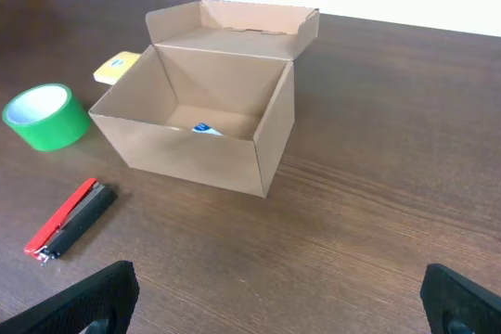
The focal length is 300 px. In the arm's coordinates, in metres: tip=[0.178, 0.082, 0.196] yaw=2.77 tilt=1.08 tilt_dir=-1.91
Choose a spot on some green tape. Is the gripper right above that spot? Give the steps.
Green tape: at (44, 123)
Where the gripper would land: below the picture
Gap right in the picture ≈ -0.327 m
Gap up in the picture ≈ 0.253 m
Picture right, in the arm's axes = (cos(yaw), sin(yaw)) = (cos(2.77), sin(2.77)) = (-0.932, 0.363)
Picture up, in the arm's axes = (-sin(yaw), cos(yaw)) = (-0.363, -0.932)
Move = gap right × picture right + gap up × picture up = -0.327 × (-0.932, 0.363) + 0.253 × (-0.363, -0.932) = (0.213, -0.354) m
Goal = tip + move = (0.178, 0.082) + (0.213, -0.354) = (0.391, -0.272) m
Length of the move = √(0.213² + (-0.354)²) = 0.413 m
Lined up (within 0.02 m)? 0.413 ≥ 0.02, so no
